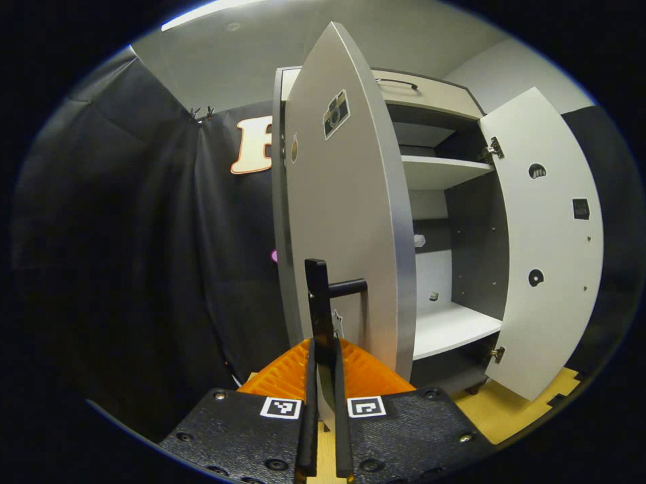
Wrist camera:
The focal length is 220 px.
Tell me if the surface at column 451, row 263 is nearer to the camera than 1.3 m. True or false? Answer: true
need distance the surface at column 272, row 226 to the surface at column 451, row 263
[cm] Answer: 66.1 cm
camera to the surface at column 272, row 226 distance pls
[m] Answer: 0.755 m
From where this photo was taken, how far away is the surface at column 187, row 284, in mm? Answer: 636 mm
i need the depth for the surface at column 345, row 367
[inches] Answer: 3.7 in
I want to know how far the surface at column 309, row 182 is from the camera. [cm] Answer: 23.0 cm
